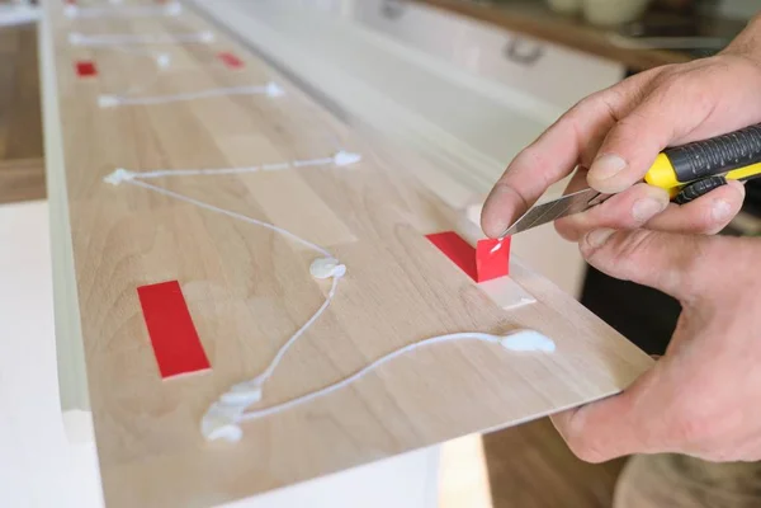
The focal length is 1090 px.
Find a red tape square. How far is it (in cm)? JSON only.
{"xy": [171, 329], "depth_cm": 52.2}
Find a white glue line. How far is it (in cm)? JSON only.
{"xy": [232, 170], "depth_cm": 70.0}
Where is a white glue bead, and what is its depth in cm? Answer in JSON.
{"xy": [528, 342], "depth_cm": 51.5}
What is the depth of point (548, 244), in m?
0.853
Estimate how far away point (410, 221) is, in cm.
63.6
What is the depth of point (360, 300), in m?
0.549
